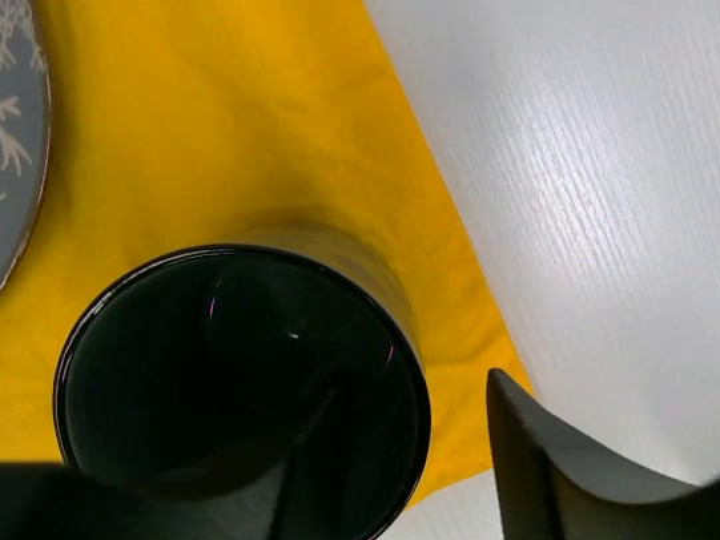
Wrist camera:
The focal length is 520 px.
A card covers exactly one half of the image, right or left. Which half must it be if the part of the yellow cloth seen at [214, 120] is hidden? Left.
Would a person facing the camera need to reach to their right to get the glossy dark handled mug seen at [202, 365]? Yes.
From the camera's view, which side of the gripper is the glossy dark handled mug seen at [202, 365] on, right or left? Left.
